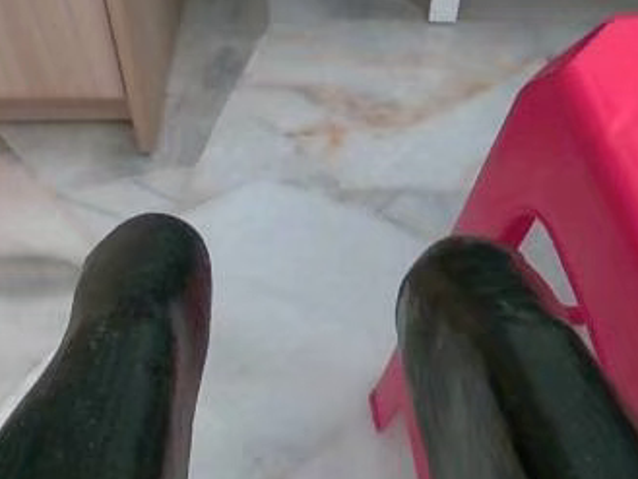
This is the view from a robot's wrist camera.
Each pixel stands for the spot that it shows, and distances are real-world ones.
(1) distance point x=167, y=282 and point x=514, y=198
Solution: around 35.6 cm
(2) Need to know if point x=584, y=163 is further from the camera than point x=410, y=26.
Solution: no
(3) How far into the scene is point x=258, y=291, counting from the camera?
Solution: around 82.7 cm
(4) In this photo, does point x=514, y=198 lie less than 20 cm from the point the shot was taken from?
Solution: no
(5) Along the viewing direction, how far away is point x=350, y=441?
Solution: around 72.7 cm
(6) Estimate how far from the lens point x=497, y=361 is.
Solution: around 7.4 cm
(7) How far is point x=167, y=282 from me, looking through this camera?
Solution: around 8.8 cm
